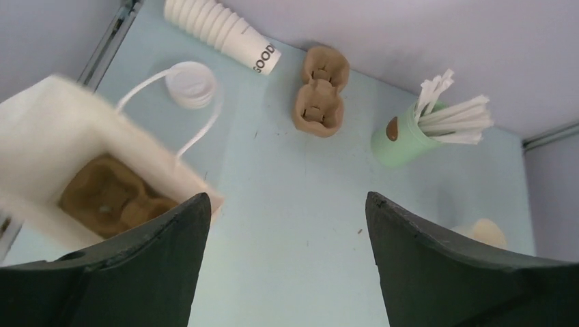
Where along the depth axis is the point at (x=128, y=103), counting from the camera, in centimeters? 56.4 centimeters.
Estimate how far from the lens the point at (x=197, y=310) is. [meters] 0.488 meters.
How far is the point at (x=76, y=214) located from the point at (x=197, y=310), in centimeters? 24.6 centimeters.
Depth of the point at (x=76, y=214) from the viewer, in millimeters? 449 millimeters.
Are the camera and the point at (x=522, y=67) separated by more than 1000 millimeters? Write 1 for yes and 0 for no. 0
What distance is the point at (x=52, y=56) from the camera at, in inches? 18.8 inches.
